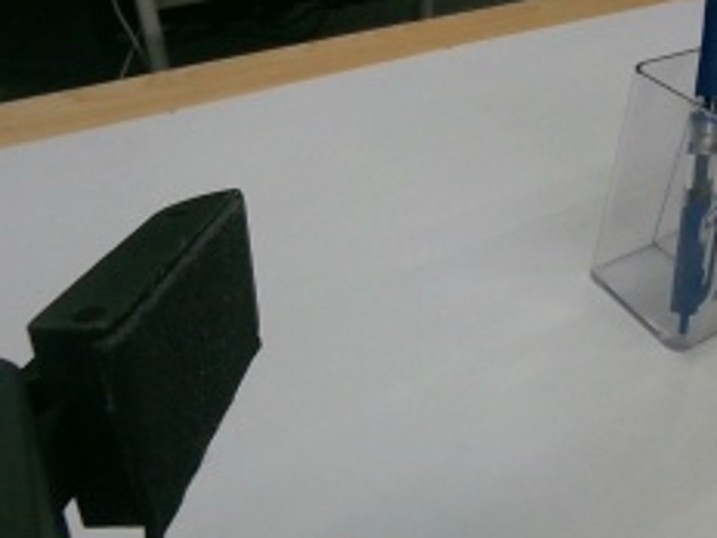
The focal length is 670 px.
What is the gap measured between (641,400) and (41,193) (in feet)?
1.026

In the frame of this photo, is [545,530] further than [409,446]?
No

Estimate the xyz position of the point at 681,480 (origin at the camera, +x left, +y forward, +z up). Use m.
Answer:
(-0.113, 0.222, -0.075)

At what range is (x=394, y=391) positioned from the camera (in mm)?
262

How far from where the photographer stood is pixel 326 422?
254 mm

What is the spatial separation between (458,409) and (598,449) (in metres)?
0.053

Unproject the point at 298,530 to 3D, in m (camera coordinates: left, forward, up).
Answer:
(0.019, 0.223, -0.085)

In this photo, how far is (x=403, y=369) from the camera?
0.269m

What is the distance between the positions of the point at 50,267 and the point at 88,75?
1850mm

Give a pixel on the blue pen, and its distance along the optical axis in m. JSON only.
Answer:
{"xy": [706, 122], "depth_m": 0.210}

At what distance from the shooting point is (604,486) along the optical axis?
8.79 inches

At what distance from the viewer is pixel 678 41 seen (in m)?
0.492

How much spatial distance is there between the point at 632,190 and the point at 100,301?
0.227 m

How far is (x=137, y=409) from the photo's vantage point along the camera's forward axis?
76 millimetres

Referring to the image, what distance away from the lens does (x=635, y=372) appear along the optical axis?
0.849 ft

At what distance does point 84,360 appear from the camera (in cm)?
7.3

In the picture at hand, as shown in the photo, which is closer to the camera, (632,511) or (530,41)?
(632,511)

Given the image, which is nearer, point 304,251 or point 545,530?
point 545,530
